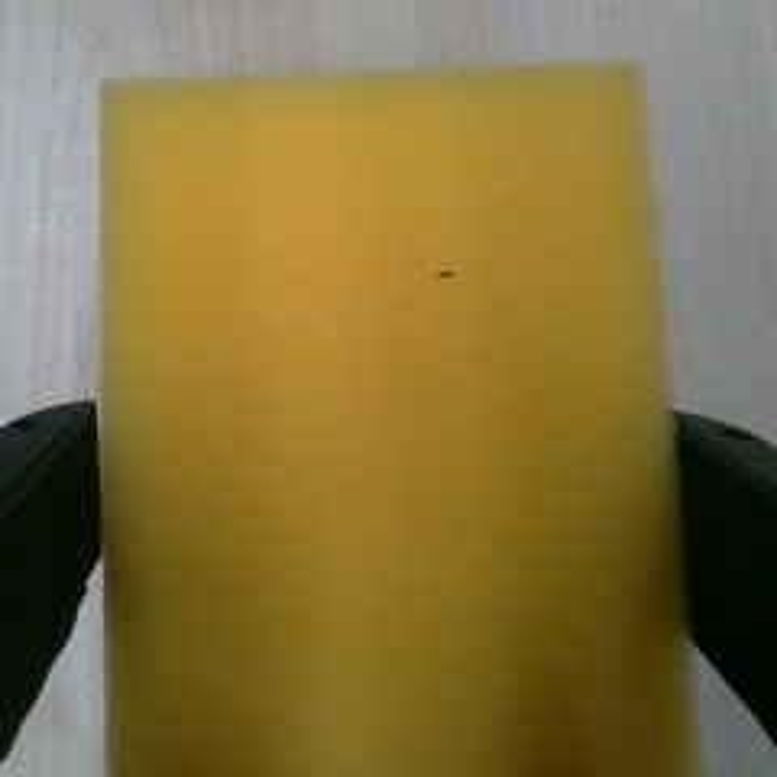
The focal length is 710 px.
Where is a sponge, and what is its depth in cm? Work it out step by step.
Pixel: (396, 610)
Endpoints: (105, 430), (668, 420)
Span in pixels = √((668 - 105)² + (430 - 420)²) = 563 px
True span ≈ 6.2 cm
Distance from the camera = focal length × true span / span in pixels = 710 × 6.2 / 563 = 7.8 cm
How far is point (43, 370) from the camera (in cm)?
12.1
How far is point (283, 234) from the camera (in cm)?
7.7
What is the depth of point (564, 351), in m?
0.08
